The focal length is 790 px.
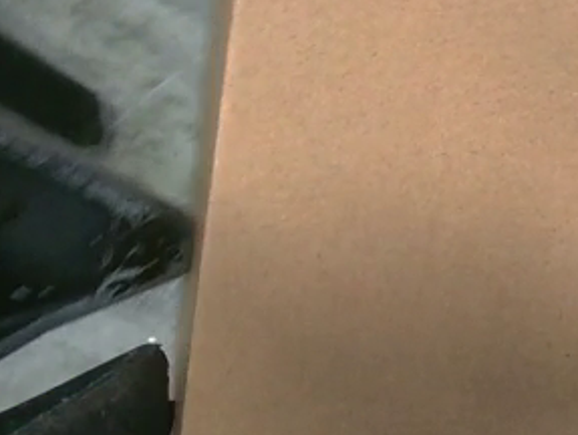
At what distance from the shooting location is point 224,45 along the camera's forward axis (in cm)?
13.3

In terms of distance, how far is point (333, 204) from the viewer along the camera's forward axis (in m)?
0.131

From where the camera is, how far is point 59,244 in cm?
13.0

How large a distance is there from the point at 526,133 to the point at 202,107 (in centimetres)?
8.6

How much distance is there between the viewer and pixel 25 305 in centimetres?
13.1

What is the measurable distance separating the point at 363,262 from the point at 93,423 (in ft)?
0.159

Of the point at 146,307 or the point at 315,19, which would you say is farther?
the point at 146,307

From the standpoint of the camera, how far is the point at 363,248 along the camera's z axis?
133 millimetres

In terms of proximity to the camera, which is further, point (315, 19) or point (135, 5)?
point (135, 5)

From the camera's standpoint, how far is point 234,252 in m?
0.131

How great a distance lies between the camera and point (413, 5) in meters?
0.128

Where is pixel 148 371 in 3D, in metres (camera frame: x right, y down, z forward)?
(-0.024, 0.026, 0.140)

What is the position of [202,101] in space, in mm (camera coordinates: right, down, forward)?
(-19, -27, 193)

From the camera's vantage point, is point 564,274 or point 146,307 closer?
point 564,274

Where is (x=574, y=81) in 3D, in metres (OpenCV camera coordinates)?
(0.049, -0.024, 0.132)

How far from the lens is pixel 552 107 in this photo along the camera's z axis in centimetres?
13.2

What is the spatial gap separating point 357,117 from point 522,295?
0.043 m

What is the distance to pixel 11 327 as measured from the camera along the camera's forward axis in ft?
0.429

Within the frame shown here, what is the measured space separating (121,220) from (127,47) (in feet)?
0.236
